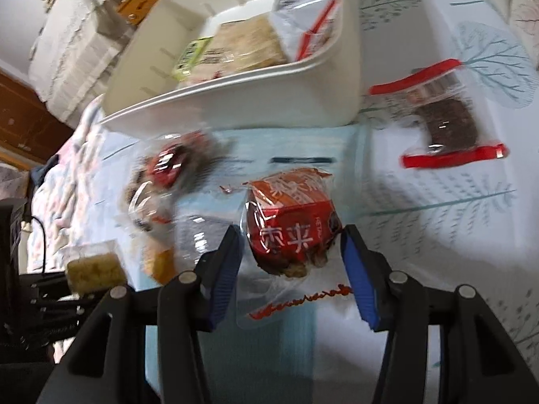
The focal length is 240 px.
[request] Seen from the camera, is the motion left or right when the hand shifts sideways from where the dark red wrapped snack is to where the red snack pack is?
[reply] right
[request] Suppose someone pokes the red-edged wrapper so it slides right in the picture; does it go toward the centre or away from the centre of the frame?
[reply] away from the centre
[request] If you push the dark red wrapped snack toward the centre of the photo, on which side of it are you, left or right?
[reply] left
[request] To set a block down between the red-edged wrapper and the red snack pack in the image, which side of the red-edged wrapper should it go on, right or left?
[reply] left
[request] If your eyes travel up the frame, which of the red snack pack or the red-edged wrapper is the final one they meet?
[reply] the red-edged wrapper
